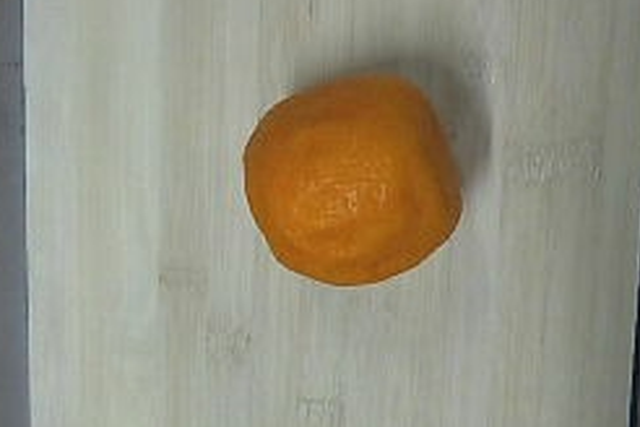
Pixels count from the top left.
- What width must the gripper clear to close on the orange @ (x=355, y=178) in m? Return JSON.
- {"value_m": 0.075}
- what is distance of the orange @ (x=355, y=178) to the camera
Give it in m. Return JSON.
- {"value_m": 0.403}
